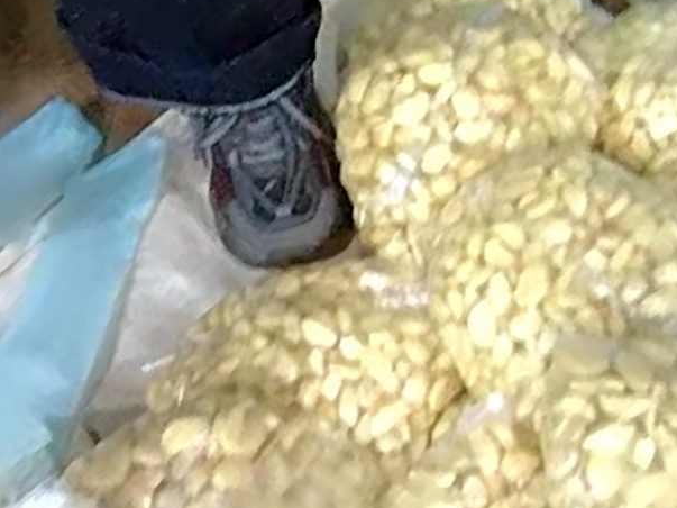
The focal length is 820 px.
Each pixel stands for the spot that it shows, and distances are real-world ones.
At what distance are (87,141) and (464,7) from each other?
32.3cm

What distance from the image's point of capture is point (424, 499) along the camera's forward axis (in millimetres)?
481

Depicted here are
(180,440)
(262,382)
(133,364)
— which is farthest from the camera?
(133,364)

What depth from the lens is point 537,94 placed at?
53.9 centimetres

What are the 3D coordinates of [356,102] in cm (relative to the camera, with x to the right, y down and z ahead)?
(1.2, -10.0, 54.2)

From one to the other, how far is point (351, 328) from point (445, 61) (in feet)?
0.618

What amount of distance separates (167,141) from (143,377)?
0.199 meters

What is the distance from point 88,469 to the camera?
463 millimetres

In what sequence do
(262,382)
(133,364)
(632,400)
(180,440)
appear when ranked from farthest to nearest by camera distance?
(133,364)
(262,382)
(180,440)
(632,400)

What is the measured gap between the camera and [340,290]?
1.846 ft

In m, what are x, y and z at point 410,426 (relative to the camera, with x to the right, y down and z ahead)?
(0.046, 0.110, 0.521)

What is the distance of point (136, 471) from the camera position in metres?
0.460

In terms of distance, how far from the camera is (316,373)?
20.58 inches

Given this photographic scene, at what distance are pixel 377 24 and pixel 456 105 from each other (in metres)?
0.140

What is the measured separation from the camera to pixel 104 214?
65.6cm

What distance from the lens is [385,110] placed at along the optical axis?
0.535 metres

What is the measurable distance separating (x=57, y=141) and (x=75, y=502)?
346mm

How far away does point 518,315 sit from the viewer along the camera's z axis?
46.7cm

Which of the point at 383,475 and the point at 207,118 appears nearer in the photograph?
the point at 383,475

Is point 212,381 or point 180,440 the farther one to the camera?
point 212,381

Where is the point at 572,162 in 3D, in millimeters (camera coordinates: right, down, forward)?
(142, -56, 488)

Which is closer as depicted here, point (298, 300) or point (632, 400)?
point (632, 400)

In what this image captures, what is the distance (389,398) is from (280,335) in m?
0.081
